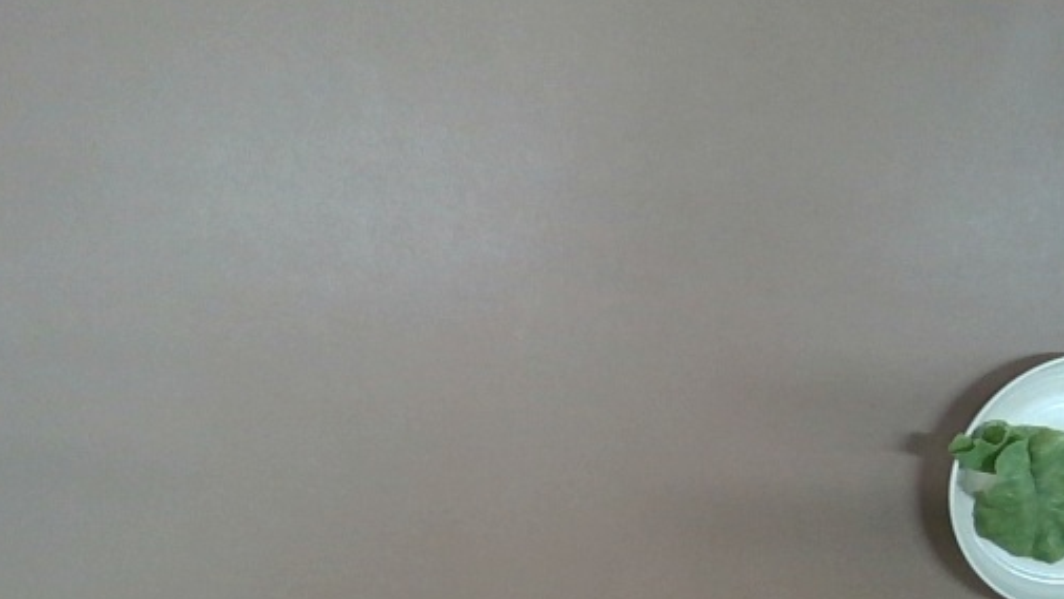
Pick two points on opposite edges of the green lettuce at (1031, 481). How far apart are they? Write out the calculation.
Real size ≈ 9.8 cm
Edge pixels: (1014, 553), (1045, 428)
Apparent size = √((1045 - 1014)² + (553 - 428)²) = 129 px
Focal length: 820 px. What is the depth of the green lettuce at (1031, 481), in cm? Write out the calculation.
Depth = focal length × real size / apparent size = 820 × 9.8 / 129 = 62.3 cm
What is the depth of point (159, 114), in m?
0.60
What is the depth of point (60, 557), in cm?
66.4
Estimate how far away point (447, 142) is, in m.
0.59
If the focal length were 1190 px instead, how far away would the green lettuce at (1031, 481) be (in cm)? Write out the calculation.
Depth = focal length × real size / apparent size = 1190 × 9.8 / 129 = 90.4 cm
